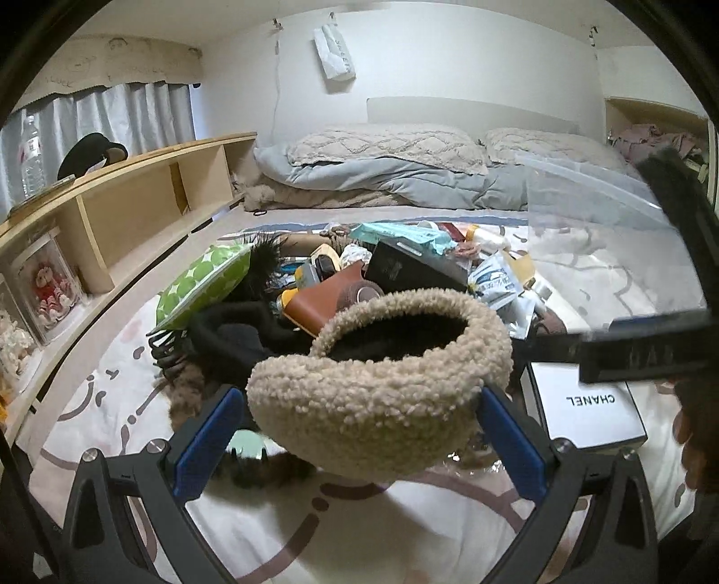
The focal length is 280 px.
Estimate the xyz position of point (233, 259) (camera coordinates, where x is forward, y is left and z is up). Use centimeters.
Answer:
(27.2, 13.1, 5.2)

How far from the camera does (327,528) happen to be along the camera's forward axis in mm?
149

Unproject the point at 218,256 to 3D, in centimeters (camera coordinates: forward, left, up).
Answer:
(26.9, 14.9, 5.6)

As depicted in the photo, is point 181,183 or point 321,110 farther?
point 321,110

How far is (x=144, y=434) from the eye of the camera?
192 millimetres

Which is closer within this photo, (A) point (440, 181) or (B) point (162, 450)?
(B) point (162, 450)

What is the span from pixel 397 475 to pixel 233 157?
4.796 feet

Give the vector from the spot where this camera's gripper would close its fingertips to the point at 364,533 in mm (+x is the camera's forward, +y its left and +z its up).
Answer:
(15, -5, -121)

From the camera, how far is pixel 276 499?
166 mm

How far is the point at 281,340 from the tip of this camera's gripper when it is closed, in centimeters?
13.3

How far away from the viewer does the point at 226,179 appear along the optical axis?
0.920m

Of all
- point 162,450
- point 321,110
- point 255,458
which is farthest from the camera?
point 321,110

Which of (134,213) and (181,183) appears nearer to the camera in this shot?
(134,213)

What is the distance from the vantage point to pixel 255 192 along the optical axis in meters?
0.834

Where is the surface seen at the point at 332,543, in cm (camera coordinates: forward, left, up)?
(14.0, 1.7, -16.3)

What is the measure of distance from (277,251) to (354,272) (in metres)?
0.150

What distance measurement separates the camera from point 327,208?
849 mm

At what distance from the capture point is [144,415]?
0.695 ft

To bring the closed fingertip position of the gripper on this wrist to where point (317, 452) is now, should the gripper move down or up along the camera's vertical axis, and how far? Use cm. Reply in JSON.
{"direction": "down", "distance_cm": 2.5}

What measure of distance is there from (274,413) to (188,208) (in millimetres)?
1214

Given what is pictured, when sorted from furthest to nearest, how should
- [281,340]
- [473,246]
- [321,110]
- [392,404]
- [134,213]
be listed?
[321,110] → [134,213] → [473,246] → [281,340] → [392,404]

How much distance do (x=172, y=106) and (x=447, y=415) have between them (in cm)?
144.9

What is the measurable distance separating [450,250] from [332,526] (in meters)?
0.354

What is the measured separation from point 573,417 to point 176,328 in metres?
0.371

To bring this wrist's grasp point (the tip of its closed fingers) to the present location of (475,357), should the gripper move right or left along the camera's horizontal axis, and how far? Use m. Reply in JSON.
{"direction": "right", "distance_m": 0.048}

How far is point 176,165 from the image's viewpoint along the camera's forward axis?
2.817 ft
